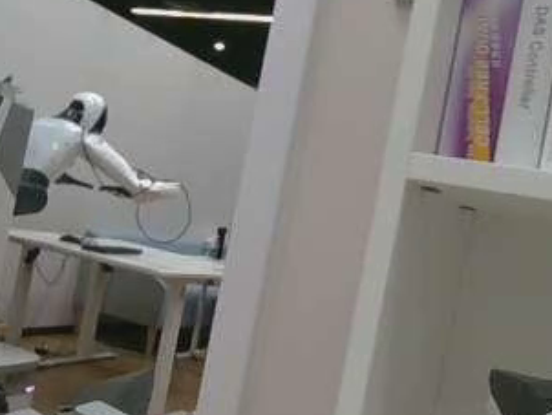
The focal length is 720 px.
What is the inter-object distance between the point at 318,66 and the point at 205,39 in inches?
232.86

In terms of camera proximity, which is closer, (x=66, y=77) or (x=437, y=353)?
(x=437, y=353)

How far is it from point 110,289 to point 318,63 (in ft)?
12.782

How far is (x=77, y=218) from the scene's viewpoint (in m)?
4.228

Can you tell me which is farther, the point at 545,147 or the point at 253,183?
the point at 253,183

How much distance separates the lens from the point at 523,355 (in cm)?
65.9

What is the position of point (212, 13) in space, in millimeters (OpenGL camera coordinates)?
(-570, 1738, -6493)

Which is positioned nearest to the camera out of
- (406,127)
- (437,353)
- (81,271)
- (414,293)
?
(406,127)

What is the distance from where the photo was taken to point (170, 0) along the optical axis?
665.0cm

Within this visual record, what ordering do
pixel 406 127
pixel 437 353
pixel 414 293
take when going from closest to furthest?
pixel 406 127, pixel 414 293, pixel 437 353

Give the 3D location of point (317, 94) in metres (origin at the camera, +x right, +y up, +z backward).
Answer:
(0.044, 0.123, -0.782)

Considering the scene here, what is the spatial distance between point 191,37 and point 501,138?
247.46 inches

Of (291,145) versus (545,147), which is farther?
(291,145)

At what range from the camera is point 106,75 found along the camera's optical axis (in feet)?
14.523

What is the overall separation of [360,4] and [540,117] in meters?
0.324

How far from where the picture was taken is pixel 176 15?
259.32 inches

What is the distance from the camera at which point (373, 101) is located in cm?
75.3

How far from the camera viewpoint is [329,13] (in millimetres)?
785

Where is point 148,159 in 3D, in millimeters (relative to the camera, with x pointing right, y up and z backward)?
(-833, 311, -4726)

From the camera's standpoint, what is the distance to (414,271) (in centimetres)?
53.6

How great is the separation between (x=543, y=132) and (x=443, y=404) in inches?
12.04

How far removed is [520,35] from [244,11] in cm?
605.8

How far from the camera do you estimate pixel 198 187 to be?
512.3cm
